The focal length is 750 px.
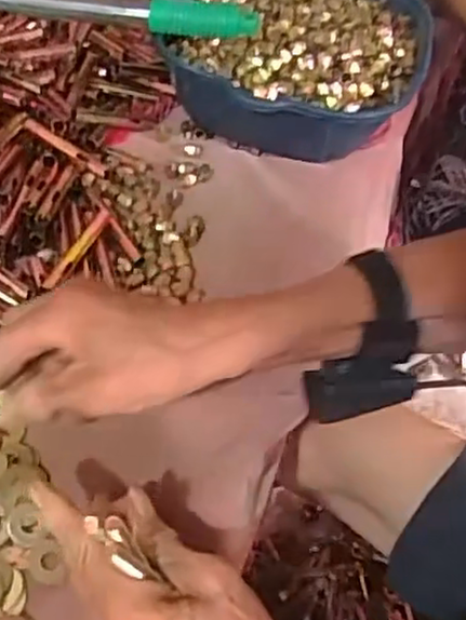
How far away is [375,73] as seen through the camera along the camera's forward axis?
620mm

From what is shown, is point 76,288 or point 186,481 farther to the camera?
point 186,481

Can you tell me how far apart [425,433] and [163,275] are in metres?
0.243

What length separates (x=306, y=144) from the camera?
2.029 feet

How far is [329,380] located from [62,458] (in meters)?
0.175

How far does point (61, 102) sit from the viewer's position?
629 mm

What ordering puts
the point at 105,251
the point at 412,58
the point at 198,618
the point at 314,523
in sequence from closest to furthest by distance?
1. the point at 198,618
2. the point at 105,251
3. the point at 412,58
4. the point at 314,523

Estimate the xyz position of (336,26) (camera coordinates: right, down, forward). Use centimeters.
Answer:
(8.7, -24.0, 63.6)

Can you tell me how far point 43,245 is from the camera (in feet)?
1.849

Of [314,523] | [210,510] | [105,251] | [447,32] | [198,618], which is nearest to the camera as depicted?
[198,618]

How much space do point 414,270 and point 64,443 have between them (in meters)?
0.242

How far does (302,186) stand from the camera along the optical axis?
25.03 inches

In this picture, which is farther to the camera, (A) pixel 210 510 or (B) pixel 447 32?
(B) pixel 447 32

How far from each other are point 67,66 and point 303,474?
1.313 feet

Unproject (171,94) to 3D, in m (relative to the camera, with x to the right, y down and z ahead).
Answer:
(-0.056, -0.196, 0.680)

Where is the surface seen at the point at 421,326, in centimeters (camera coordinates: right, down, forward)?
(10.9, 1.0, 44.2)

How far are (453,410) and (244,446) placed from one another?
628mm

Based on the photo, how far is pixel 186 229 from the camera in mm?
582

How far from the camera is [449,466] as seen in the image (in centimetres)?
59.5

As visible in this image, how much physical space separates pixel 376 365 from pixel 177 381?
12.7 centimetres

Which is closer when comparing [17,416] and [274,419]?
[17,416]

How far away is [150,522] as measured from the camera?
0.404 metres

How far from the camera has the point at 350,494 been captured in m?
0.619
